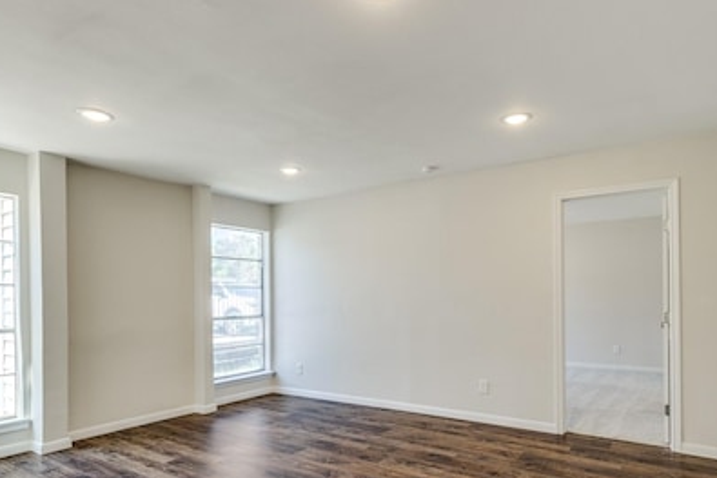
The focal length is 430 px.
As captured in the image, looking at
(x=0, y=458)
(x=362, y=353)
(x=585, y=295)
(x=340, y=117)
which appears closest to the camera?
(x=340, y=117)

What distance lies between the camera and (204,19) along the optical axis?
6.90ft

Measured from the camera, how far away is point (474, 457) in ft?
10.1

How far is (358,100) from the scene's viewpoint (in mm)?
2826

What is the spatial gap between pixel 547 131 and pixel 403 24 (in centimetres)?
170

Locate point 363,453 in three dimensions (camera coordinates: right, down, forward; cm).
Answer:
(5, 174, 333)

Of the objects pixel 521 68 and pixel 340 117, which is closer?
pixel 521 68

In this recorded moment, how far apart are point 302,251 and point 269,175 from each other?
1327 millimetres

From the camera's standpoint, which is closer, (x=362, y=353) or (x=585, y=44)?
(x=585, y=44)

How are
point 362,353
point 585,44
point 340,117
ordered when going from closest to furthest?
point 585,44, point 340,117, point 362,353

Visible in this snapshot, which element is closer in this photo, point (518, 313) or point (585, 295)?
point (518, 313)

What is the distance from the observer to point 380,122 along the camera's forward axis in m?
3.16

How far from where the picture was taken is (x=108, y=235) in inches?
178

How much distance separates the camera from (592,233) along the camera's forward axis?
7.19 meters

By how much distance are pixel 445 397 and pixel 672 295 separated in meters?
2.28

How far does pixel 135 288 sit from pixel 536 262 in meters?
3.95

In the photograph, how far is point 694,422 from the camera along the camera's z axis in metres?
2.88

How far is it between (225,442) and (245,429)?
37cm

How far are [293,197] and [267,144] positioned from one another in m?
1.87

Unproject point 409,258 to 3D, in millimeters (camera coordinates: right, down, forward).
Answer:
(580, 241, 4675)

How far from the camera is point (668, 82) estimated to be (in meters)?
2.42

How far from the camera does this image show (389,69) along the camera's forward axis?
243cm

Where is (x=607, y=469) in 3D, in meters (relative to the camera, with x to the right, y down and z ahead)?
(1.78, 1.64, 2.70)
